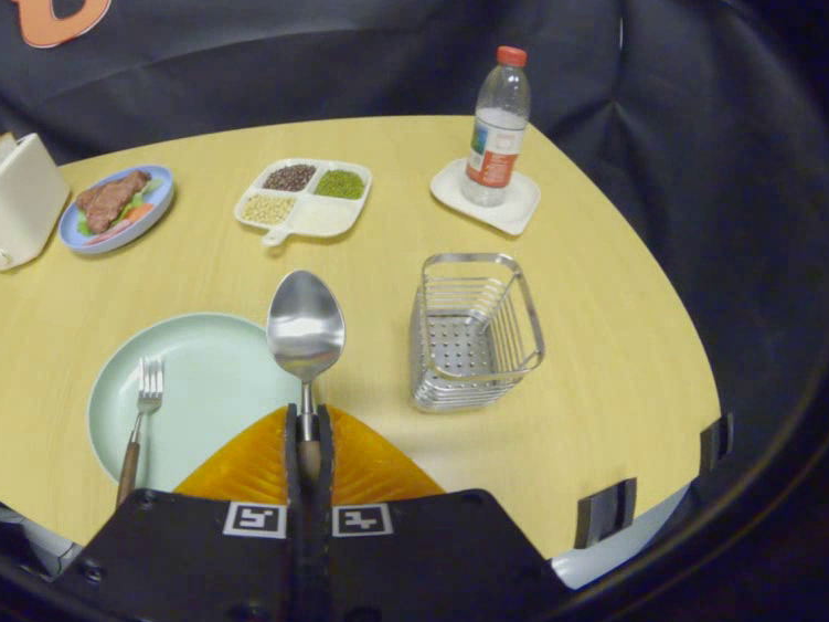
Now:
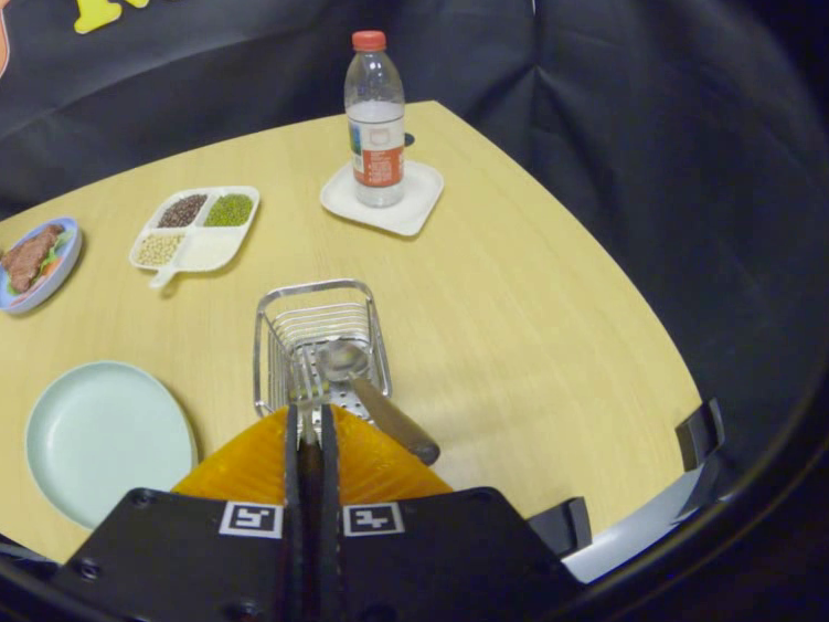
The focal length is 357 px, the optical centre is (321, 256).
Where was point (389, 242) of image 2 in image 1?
[493, 237]
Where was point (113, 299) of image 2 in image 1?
[211, 253]
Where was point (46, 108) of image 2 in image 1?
[140, 60]
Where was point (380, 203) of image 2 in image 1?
[484, 202]
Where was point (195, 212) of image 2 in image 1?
[305, 180]
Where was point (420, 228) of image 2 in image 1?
[522, 229]
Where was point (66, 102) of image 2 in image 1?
[163, 57]
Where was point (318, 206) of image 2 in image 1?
[428, 194]
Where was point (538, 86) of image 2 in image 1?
[613, 120]
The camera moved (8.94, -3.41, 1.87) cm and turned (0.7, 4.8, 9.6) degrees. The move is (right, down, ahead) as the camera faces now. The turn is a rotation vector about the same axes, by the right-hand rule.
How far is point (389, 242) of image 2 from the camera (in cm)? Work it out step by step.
In image 1: (493, 237)
Lens distortion: too large to triangulate
Estimated depth ≈ 38.4 cm
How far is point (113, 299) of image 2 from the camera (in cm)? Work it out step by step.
In image 1: (211, 253)
Lens distortion: too large to triangulate
Estimated depth ≈ 37.0 cm
